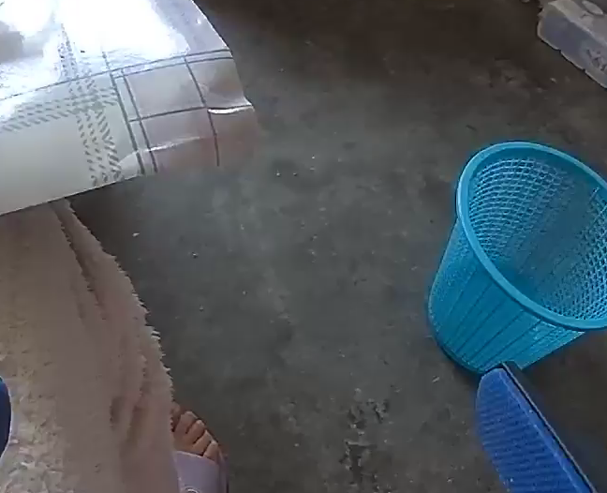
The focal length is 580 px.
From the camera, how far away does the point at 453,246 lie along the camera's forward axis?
62.8 centimetres

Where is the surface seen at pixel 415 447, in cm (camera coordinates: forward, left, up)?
(65.2, -13.7, -23.9)

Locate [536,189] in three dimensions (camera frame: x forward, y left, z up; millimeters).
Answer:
(692, -298, 68)

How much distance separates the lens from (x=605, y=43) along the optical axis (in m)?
1.109

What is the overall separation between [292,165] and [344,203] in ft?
0.332

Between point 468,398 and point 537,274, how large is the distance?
201 millimetres

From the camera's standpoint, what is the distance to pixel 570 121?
1.065m

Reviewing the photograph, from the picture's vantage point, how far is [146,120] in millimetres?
227

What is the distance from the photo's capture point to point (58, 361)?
0.219 metres

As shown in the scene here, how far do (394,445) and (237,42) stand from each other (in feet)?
2.504

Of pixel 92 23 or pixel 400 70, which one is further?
pixel 400 70

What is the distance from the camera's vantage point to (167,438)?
326mm

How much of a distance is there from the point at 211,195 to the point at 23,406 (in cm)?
64.7

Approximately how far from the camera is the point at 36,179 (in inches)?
8.00

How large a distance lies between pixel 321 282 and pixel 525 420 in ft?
2.205

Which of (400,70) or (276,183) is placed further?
(400,70)

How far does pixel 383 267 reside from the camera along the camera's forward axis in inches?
31.21

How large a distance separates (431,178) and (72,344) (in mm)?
751

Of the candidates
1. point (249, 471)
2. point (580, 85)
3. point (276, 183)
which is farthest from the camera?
point (580, 85)

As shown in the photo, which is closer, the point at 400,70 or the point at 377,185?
the point at 377,185

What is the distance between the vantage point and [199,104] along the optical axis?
23.9 centimetres

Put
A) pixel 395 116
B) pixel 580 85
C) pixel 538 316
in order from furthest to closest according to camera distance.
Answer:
pixel 580 85 → pixel 395 116 → pixel 538 316

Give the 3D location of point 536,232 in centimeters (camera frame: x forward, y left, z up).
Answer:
(73.3, -31.4, 1.5)
